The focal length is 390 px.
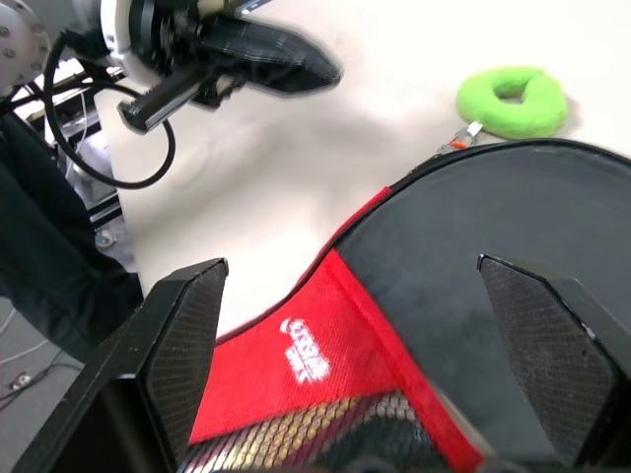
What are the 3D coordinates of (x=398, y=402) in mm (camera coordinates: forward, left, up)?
(169, -39, -73)

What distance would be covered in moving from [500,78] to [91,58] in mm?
285

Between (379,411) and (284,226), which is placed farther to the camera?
(284,226)

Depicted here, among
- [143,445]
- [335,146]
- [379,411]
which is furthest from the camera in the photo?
[335,146]

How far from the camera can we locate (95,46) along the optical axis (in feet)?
0.76

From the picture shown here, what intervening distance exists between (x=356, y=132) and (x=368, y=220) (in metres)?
0.11

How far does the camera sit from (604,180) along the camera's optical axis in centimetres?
22.2

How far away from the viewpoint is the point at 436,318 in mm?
199

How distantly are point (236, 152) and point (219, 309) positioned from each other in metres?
0.28

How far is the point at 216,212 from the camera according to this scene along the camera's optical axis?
0.32 meters

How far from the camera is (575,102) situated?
28.5cm

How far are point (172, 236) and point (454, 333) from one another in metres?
0.22

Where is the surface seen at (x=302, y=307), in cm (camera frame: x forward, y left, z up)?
(21.3, 0.4, -3.9)

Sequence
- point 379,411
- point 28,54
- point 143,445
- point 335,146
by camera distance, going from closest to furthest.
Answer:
1. point 143,445
2. point 379,411
3. point 28,54
4. point 335,146

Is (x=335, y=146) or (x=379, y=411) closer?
(x=379, y=411)

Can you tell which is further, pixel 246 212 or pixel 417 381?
pixel 246 212

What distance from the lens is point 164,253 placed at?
11.88 inches

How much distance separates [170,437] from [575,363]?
7.2 cm

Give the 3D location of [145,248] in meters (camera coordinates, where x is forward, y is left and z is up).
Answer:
(0.311, 0.132, -0.010)

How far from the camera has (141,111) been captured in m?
0.21

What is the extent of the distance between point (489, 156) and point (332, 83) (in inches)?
4.65

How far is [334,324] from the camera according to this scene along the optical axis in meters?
0.20

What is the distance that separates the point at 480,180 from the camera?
242mm
